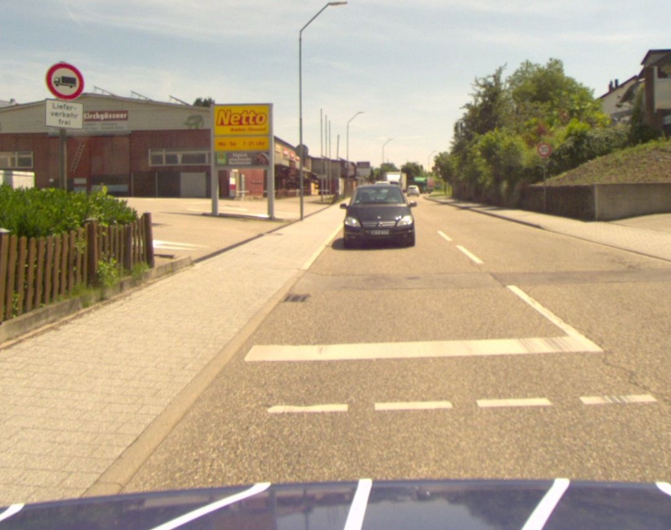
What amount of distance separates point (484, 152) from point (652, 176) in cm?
1508

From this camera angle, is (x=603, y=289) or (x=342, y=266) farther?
(x=342, y=266)

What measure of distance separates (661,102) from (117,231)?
2806 cm

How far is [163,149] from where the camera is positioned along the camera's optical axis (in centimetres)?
4352

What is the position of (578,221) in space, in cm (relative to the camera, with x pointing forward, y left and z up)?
(1995, -856, 154)

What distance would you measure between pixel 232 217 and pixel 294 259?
1233 centimetres

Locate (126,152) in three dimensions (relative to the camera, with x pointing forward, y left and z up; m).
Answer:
(43.66, 15.50, 8.52)

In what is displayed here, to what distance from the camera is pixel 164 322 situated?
7.16 meters

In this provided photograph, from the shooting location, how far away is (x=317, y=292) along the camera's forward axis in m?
9.28

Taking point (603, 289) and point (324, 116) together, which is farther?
point (324, 116)

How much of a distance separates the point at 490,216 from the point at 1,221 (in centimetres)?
2288

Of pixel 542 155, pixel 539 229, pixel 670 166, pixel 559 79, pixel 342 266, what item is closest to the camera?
pixel 342 266

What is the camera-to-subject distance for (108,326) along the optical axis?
22.3ft

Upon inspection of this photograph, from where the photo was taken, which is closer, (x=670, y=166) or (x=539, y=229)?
(x=539, y=229)

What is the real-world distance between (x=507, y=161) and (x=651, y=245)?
18471mm

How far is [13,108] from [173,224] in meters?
33.0

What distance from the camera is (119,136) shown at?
4372 centimetres

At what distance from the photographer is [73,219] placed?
6.97 meters

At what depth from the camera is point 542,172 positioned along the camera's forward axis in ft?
92.1

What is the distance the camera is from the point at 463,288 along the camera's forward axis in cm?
928

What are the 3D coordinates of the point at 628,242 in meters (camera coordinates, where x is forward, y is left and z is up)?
(13.69, -7.10, 0.55)

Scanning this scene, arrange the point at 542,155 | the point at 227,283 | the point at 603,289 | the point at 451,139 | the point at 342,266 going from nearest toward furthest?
the point at 603,289
the point at 227,283
the point at 342,266
the point at 542,155
the point at 451,139

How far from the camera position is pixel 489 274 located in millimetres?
10624
